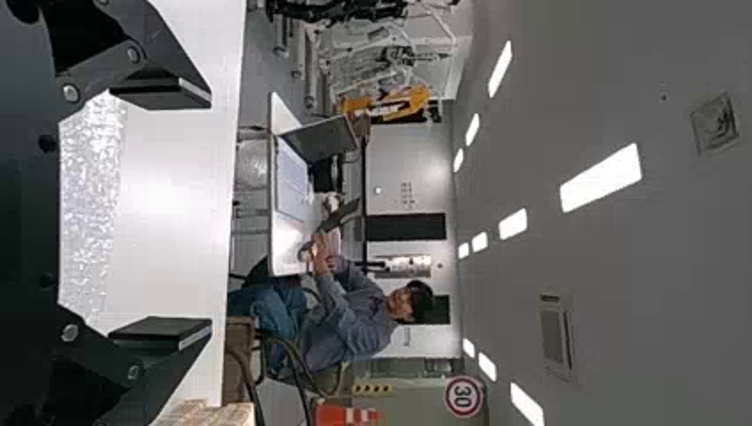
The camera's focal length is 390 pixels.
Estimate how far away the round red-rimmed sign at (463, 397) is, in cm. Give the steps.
True size: about 44.1 cm
Opposite edges: (446, 397), (483, 397)
Apparent size = 483 - 446 = 37 px
Distance = focal length * true size / apparent size = 390 * 44.1 / 37 = 464.8 cm
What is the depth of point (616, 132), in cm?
284.9
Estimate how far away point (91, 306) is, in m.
0.29
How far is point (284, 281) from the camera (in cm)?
194.7
